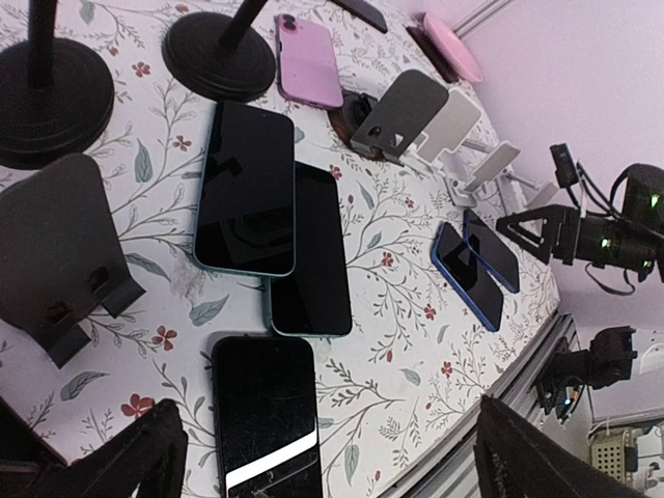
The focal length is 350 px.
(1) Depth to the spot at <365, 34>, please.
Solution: 484 millimetres
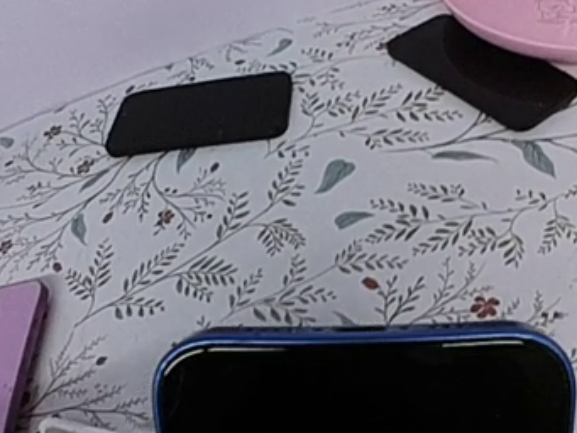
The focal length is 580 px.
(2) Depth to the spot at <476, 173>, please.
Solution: 342 millimetres
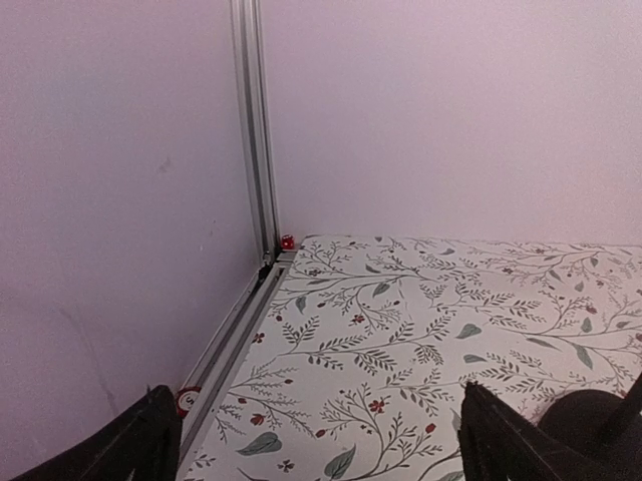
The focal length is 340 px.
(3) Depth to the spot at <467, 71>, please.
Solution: 393 millimetres
